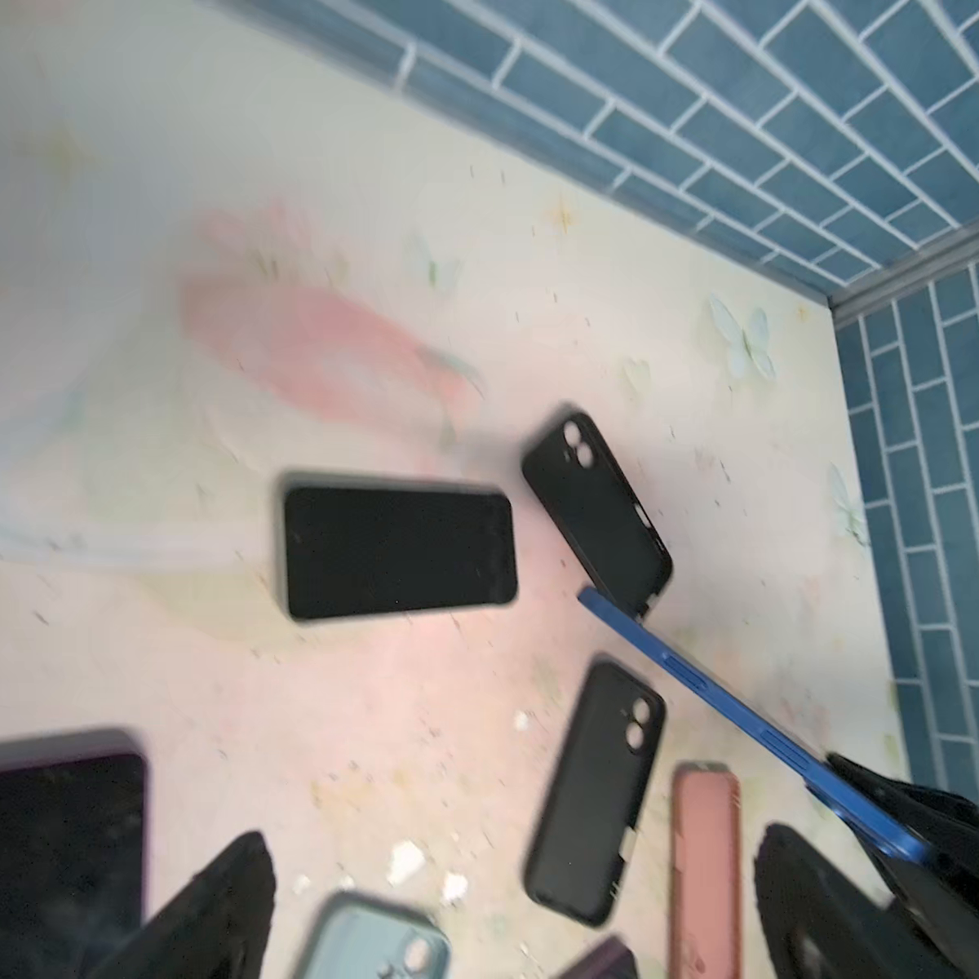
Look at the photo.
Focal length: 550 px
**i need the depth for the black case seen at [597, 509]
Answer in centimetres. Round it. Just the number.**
42

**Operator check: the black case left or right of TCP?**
right

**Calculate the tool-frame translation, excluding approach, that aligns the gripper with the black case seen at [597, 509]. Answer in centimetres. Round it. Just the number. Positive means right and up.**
(7, -8)

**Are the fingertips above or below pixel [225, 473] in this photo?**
below

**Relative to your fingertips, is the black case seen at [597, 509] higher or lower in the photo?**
higher

